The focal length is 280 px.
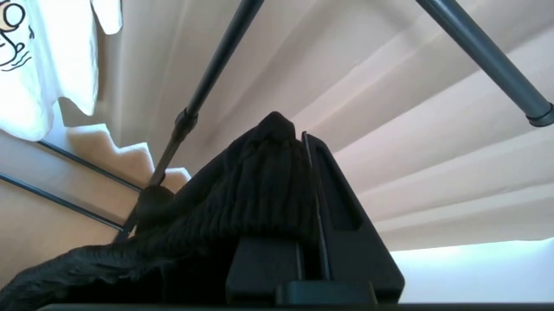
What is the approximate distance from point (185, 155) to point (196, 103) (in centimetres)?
78.1

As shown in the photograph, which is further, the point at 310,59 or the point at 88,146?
the point at 88,146

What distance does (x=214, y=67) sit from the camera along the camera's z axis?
360 mm

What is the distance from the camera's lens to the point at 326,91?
0.602m

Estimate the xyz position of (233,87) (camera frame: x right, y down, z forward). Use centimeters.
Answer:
(-12.3, -18.7, 76.7)

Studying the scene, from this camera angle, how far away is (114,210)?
3.505 feet

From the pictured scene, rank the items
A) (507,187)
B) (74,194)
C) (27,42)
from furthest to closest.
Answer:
(74,194)
(507,187)
(27,42)

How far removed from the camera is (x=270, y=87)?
698 millimetres

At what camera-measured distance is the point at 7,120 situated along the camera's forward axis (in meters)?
0.669

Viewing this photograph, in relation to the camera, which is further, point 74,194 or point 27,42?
point 74,194

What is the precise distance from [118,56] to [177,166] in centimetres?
64.4

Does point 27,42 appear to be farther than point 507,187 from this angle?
No

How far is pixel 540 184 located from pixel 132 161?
1341 millimetres

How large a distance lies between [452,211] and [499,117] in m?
0.411

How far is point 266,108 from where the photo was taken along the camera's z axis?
0.746 metres

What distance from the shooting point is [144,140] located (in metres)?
1.175

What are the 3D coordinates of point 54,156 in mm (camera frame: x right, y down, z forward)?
(-846, 6, 1033)

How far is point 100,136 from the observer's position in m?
1.154

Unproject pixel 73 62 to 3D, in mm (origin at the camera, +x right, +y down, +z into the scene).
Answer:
(-495, -225, 661)

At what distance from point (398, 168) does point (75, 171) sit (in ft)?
3.737

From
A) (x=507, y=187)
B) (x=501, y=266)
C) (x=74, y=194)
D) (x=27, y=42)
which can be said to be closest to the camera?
(x=27, y=42)

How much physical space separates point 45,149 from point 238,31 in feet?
3.626

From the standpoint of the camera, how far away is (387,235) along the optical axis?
1127mm
